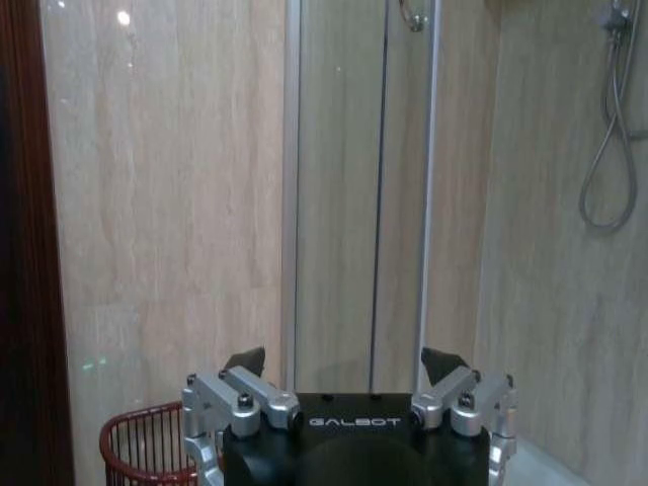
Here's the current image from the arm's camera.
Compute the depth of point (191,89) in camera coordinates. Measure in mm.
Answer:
780 mm
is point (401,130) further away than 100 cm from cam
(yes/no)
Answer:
no
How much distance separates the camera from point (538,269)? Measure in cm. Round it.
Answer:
111 cm
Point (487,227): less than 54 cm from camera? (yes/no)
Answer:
no
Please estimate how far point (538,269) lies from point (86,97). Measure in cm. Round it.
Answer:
132 cm
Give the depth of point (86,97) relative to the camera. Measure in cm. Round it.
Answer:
69 cm
